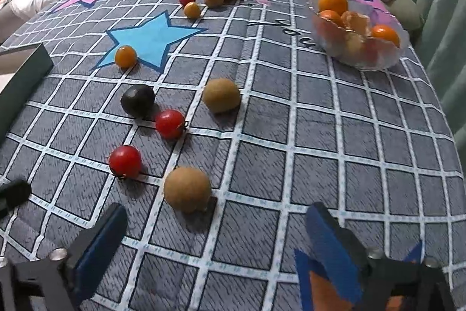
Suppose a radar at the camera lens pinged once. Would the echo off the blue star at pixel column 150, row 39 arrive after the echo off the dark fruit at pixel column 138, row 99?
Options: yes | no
yes
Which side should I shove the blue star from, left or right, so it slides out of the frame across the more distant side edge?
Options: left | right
left
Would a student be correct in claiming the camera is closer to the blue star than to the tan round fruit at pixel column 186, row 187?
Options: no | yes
no
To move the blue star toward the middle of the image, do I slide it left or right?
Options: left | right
right
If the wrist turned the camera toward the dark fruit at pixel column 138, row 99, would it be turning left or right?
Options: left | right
left
